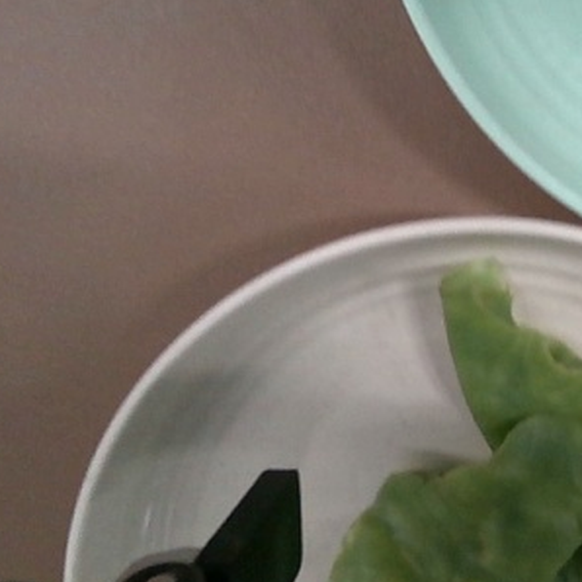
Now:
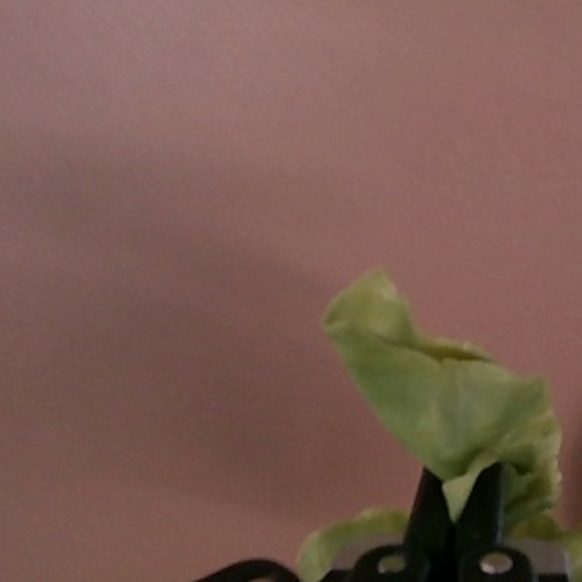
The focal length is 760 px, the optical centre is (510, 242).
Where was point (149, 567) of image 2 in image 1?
out of view
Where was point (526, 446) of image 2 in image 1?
moved
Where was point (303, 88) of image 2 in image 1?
out of view
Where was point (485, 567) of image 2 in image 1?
on the gripper
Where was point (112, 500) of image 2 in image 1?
out of view
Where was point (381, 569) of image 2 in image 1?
on the gripper
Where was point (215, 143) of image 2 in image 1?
out of view
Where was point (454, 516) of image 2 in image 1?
on the gripper
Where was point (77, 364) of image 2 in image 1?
out of view
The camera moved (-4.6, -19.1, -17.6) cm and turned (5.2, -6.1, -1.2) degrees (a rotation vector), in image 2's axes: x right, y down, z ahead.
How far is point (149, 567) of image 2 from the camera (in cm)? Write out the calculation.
Same point in image 1: out of view, so can't triangulate
Depth ~ 37.3 cm
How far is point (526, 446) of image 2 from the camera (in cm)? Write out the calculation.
Same point in image 1: it moved, so can't triangulate
Depth ~ 14.9 cm
